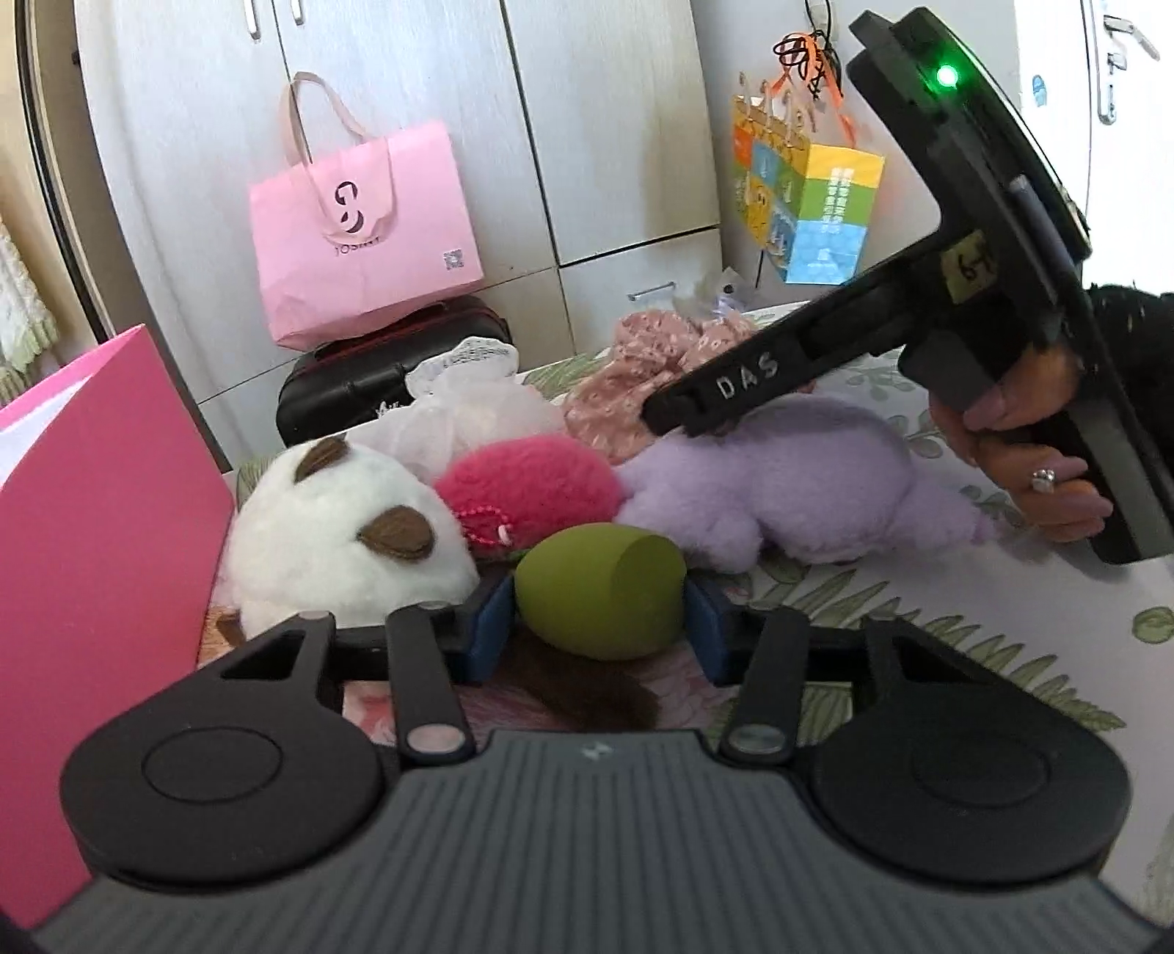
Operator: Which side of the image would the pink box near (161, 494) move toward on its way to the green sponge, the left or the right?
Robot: Right
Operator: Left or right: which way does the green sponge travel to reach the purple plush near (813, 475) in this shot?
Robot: Right
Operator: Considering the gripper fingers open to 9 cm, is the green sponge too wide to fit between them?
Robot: Nope
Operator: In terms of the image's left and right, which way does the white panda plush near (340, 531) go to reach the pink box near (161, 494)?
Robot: Left
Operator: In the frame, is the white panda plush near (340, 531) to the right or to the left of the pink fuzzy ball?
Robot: Left
